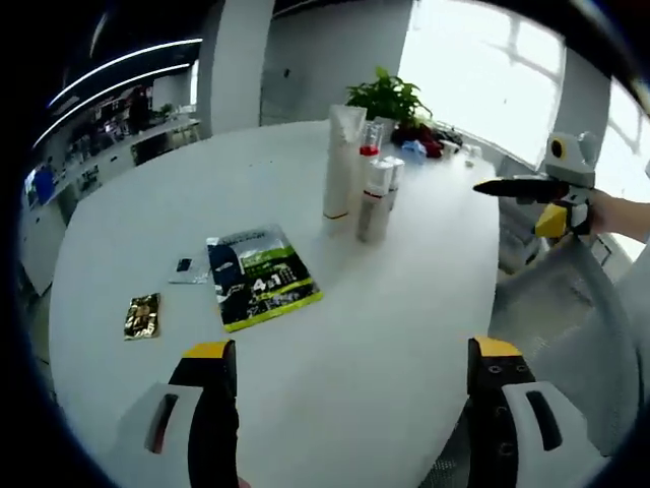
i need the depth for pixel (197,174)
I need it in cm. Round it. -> 45 cm.
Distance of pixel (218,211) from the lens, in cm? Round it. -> 33 cm.
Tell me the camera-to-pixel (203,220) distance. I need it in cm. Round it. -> 31 cm.
